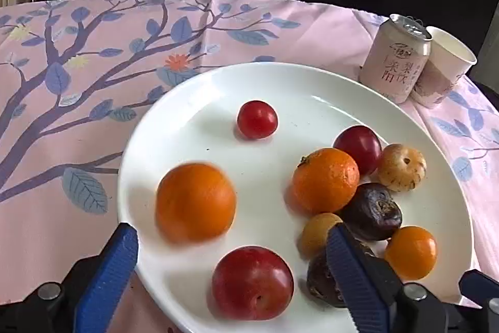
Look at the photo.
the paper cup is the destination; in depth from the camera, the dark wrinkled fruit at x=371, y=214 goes farther
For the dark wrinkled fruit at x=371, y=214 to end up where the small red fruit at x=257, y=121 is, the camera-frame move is 7.2 cm to the left, 6.3 cm up and 4.7 cm forward.
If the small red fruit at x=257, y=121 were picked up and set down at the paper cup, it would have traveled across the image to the right.
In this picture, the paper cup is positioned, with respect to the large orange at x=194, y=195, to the right.
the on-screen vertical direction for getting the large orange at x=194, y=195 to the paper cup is up
